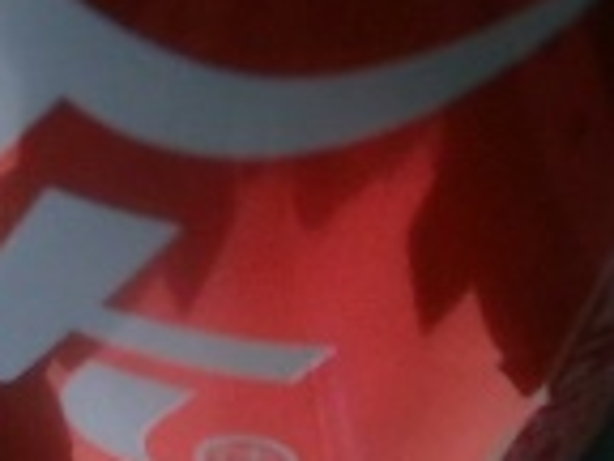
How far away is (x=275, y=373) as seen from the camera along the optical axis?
5.4cm

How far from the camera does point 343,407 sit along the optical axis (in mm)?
57

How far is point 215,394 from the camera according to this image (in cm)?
5.5

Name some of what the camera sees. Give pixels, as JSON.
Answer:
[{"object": "can", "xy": [253, 241]}]

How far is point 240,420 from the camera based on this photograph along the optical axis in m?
0.057

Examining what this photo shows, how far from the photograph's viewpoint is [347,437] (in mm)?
58

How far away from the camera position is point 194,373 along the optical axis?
0.178 ft

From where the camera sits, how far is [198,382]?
0.179 feet
